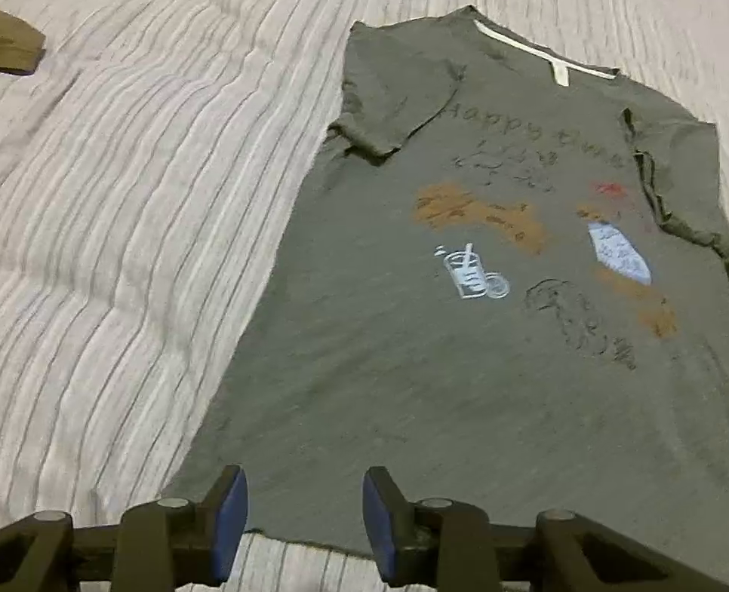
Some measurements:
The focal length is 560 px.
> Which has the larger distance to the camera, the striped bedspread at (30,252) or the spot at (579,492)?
the striped bedspread at (30,252)
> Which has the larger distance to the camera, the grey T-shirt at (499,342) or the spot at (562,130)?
the spot at (562,130)
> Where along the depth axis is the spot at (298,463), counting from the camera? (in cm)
34.3 cm
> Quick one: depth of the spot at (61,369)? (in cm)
35.5 cm
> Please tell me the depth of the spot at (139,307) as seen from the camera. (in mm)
391 mm
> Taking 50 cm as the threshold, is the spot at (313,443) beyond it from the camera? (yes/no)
no
